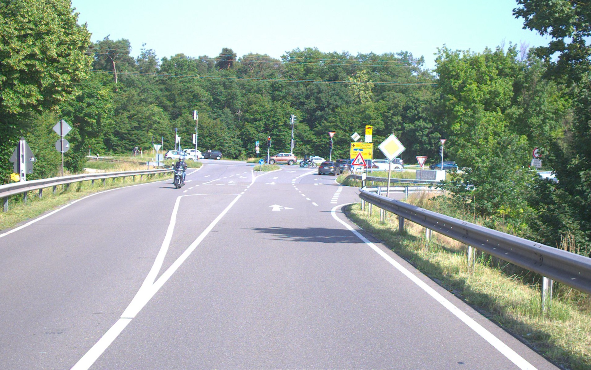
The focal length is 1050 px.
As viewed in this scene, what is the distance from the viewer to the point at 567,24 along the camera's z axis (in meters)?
16.5

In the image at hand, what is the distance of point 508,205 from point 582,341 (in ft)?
97.5

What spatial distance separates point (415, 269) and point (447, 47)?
5533 centimetres

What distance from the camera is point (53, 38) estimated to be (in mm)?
39700

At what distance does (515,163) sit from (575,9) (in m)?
22.0

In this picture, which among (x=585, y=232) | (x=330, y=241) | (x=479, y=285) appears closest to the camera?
(x=479, y=285)

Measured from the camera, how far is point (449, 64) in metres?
69.5

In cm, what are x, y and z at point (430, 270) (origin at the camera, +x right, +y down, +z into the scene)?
(198, 128, 1526)

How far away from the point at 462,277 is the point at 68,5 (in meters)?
31.0

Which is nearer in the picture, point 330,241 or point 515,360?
point 515,360

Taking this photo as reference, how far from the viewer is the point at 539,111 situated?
2654 inches

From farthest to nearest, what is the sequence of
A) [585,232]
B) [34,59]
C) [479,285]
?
1. [34,59]
2. [585,232]
3. [479,285]

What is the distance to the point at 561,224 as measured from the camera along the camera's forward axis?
1658cm

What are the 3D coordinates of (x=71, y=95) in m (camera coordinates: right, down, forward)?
(-8.57, -3.29, 40.69)

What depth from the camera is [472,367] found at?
26.2ft

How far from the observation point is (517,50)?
7007cm

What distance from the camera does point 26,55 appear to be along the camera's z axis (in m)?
38.6

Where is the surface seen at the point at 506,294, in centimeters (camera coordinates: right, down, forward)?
(258, 136, 1276)

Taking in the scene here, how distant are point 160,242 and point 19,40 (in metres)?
20.8

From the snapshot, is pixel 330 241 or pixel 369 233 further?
pixel 369 233

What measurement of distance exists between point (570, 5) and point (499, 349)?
28.9 feet

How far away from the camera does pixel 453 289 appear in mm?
13123

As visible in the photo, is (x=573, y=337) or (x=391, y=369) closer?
(x=391, y=369)
